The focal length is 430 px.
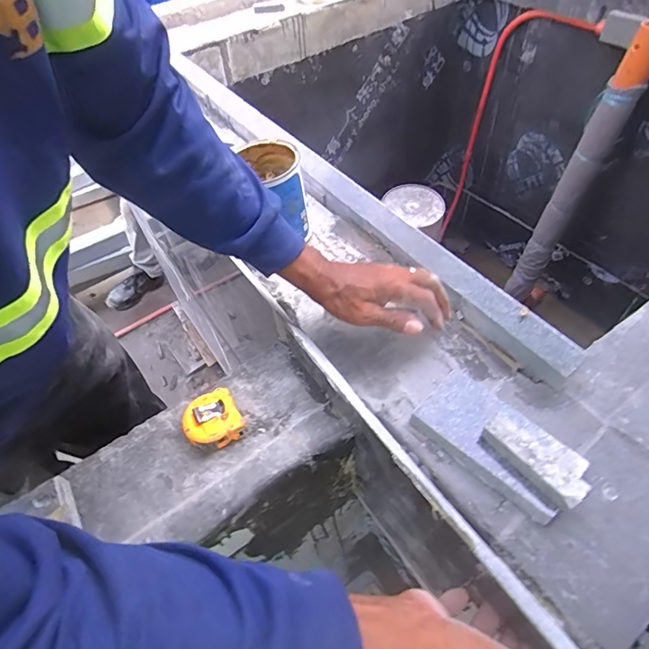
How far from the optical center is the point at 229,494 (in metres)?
0.430

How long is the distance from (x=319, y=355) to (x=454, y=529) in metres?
0.211

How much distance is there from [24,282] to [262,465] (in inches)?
10.63

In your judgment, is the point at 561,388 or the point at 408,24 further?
the point at 408,24

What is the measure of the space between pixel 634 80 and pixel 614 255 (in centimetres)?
65.4

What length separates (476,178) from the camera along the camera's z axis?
199.8 cm

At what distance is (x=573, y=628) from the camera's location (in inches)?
13.58

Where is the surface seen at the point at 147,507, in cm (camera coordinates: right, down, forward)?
(-17.5, 18.0, 42.9)

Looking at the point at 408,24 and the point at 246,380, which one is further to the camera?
the point at 408,24

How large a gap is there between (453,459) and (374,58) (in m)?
1.488

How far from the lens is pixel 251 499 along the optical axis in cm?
43.3

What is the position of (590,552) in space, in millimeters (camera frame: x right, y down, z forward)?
(231, 198, 378)

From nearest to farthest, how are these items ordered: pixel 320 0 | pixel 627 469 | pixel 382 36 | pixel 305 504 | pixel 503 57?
pixel 627 469
pixel 305 504
pixel 320 0
pixel 382 36
pixel 503 57

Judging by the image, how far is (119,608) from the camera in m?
0.247

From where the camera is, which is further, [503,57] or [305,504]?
[503,57]

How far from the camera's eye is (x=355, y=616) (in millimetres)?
280

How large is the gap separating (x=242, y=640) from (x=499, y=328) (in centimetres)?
39.3

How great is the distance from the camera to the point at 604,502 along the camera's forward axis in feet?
1.315

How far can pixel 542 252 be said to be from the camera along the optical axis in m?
1.675

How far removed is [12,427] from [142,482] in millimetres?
137

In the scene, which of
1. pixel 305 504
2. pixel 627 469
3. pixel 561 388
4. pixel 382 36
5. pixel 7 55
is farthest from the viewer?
pixel 382 36

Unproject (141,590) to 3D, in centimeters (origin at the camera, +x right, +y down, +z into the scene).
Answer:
(-11.0, 16.0, 26.2)

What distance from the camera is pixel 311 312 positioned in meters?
0.562
